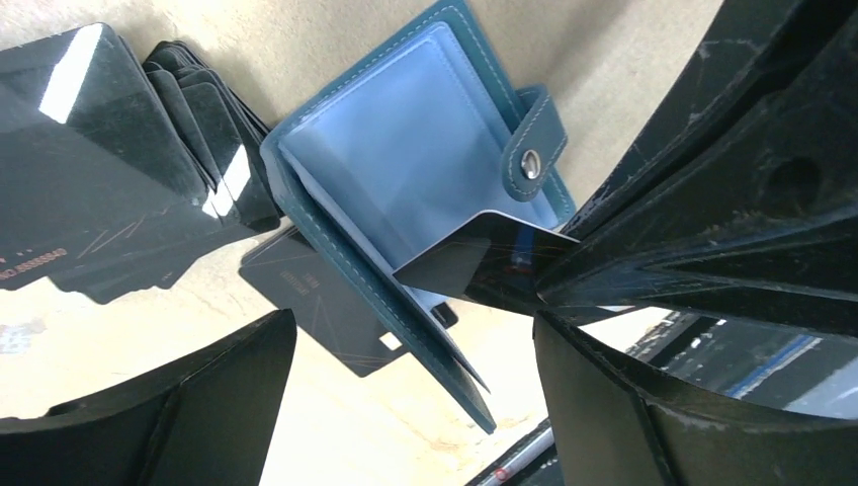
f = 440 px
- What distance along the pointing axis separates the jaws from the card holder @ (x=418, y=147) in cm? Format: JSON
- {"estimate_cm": 5.3}
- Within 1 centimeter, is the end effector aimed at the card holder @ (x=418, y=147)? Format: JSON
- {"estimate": false}
